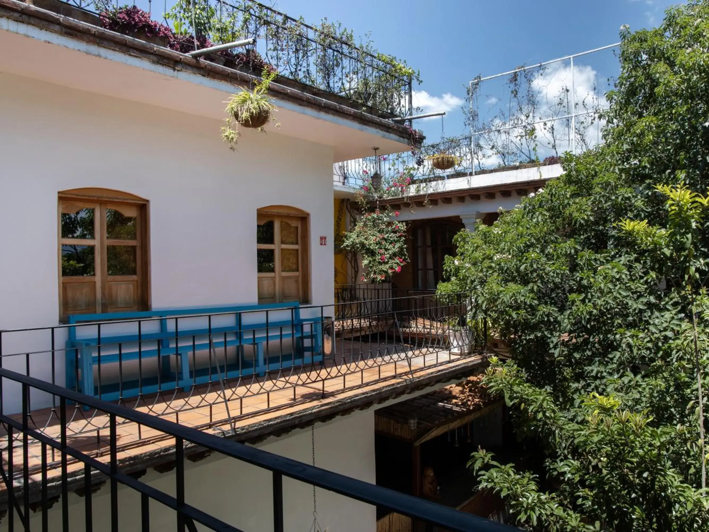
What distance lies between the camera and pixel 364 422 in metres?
7.85

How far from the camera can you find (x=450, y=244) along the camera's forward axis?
14.6 m

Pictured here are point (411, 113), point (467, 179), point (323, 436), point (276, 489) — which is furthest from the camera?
point (467, 179)

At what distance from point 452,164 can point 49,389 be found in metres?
11.3

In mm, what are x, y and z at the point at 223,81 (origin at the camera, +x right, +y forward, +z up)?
(-1543, 6071, 2183)

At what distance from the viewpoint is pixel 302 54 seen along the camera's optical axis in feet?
24.0

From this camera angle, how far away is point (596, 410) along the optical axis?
5027mm

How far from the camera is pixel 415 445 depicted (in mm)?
9144

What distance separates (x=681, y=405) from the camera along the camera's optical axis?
5.03 metres

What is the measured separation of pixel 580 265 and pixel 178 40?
221 inches

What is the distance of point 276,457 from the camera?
3.77 feet

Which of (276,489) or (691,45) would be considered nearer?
(276,489)

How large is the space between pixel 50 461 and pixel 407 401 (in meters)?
6.70

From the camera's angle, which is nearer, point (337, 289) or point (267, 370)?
point (267, 370)

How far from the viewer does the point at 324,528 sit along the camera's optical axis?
23.6 ft

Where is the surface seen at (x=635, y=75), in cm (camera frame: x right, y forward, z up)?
(396, 711, 268)

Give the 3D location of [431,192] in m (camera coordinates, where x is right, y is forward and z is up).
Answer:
(1.86, 12.33, 1.77)

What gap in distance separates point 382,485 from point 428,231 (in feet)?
24.2

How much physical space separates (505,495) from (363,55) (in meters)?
6.73

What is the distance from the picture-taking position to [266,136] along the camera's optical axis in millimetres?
7711

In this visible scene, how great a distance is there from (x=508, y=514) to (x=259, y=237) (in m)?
7.61

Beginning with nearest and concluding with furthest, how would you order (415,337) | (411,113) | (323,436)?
(323,436), (411,113), (415,337)
